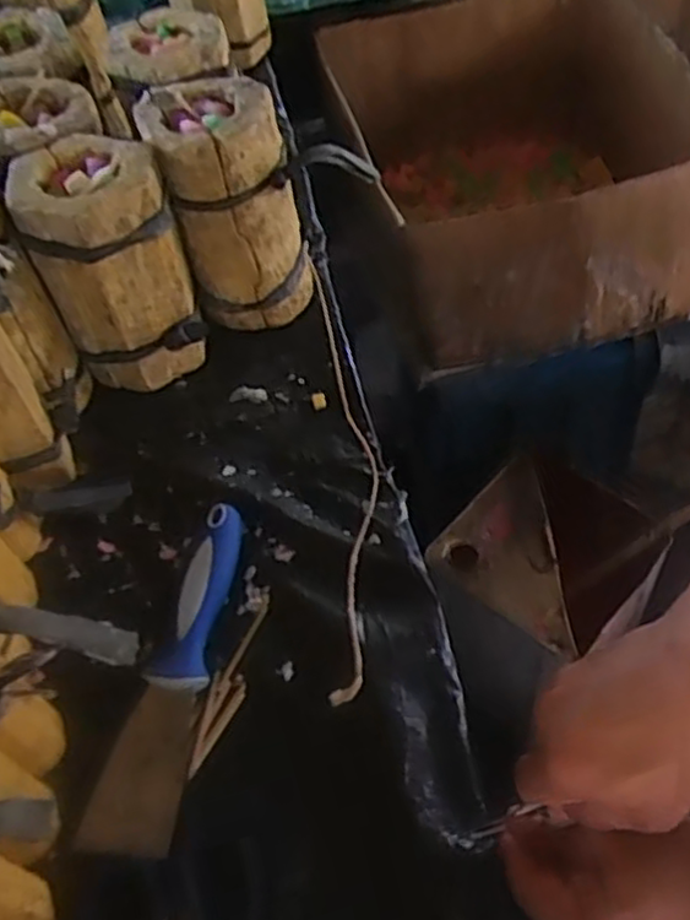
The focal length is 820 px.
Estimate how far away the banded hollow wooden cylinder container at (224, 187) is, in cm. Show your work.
Edge pixels: (195, 80), (262, 330)
True size ≈ 19.4 cm
Apparent size = √((262 - 195)² + (330 - 80)²) = 259 px
Depth = focal length × true size / apparent size = 820 × 19.4 / 259 = 61.4 cm
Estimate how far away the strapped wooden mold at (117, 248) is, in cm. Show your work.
Edge pixels: (62, 138), (157, 390)
True size ≈ 18.9 cm
Apparent size = √((157 - 62)² + (390 - 138)²) = 269 px
Depth = focal length × true size / apparent size = 820 × 18.9 / 269 = 57.6 cm
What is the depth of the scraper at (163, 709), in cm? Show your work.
Edge pixels: (240, 514), (104, 854)
True size ≈ 21.1 cm
Apparent size = √((240 - 104)² + (854 - 514)²) = 366 px
Depth = focal length × true size / apparent size = 820 × 21.1 / 366 = 47.3 cm
